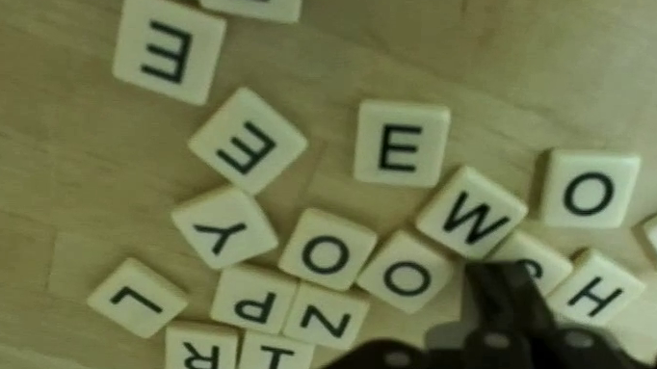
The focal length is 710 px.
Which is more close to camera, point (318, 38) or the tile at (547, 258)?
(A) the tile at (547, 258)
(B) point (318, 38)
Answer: B
